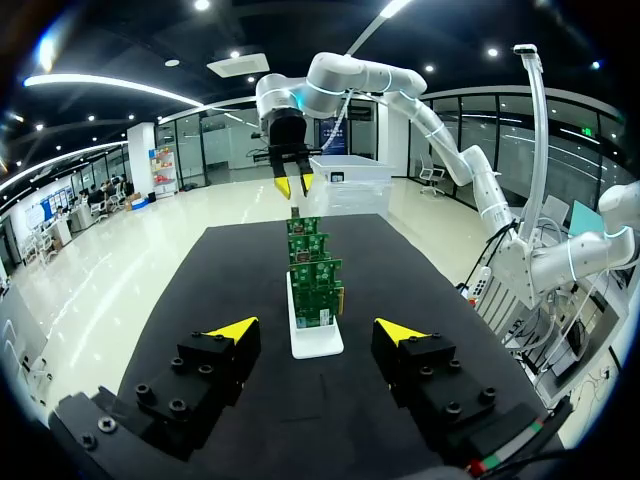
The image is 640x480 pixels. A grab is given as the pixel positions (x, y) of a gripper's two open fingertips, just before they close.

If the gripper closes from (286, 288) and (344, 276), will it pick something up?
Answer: Yes

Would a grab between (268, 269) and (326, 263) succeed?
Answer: No

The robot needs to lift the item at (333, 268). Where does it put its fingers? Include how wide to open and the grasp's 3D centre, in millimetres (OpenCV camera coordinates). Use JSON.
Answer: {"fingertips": [[285, 288], [346, 276]], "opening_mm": 81, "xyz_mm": [-7, 50, 267]}

